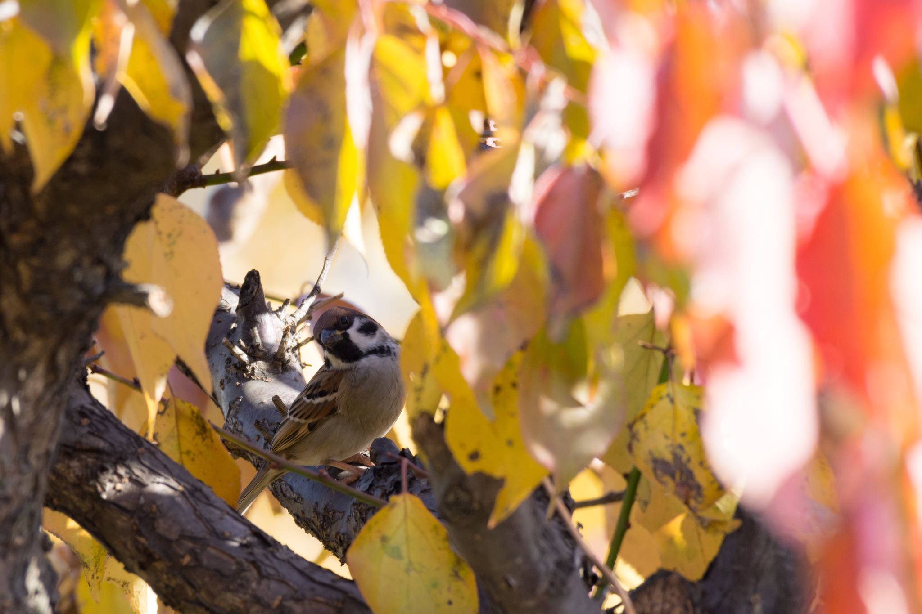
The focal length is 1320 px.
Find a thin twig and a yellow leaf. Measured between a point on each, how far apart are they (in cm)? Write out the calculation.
Thin twig: at (300, 469), depth: about 73.9 cm
Yellow leaf: at (185, 284), depth: about 56.3 cm
Difference in the image plane: about 10.4 cm
Depth difference = 73.9 - 56.3 = 17.6 cm
Total distance = sqrt(difference in the image plane^2 + depth difference^2) = sqrt(10.4^2 + 17.6^2) = 20.4 cm
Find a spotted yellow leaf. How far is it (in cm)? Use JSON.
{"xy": [196, 447], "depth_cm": 73.4}
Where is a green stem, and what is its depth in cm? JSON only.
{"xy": [620, 528], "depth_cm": 64.3}
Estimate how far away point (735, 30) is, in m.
0.421
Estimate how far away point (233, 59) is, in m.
0.460
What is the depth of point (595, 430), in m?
0.472
